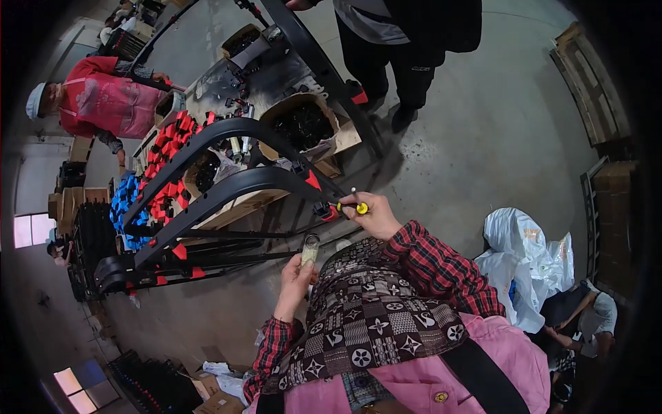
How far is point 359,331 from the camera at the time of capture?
20.8 centimetres

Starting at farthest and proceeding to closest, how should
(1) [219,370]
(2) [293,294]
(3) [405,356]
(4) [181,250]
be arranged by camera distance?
1. (1) [219,370]
2. (4) [181,250]
3. (2) [293,294]
4. (3) [405,356]

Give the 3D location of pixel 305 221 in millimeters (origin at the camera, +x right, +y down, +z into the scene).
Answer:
(-91, 20, 1355)

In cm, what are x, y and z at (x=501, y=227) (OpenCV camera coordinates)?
(104.0, 5.5, 88.2)

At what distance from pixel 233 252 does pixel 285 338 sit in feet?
4.470

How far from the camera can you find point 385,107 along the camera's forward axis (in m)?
1.149

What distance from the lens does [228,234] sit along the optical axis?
1.541m

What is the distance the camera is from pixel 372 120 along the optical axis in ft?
3.846

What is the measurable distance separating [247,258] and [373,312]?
1.429m

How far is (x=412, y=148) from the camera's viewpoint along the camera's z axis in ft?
3.682

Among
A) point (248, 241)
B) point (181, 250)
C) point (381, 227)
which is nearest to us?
point (381, 227)

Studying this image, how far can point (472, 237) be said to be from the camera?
1074 millimetres

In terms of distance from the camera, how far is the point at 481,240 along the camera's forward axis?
3.495 feet

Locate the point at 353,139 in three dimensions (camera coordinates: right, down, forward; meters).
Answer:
(0.080, -0.190, 0.483)

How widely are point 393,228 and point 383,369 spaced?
0.743 feet

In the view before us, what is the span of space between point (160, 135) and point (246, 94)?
0.427 m

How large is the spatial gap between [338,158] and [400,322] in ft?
3.846

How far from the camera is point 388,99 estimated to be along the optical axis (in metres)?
1.127

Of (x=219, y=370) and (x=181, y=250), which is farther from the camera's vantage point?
(x=219, y=370)

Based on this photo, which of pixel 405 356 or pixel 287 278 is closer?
pixel 405 356

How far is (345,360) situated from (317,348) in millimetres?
39

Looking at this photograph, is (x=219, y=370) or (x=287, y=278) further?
(x=219, y=370)

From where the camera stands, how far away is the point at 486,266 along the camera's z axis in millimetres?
831
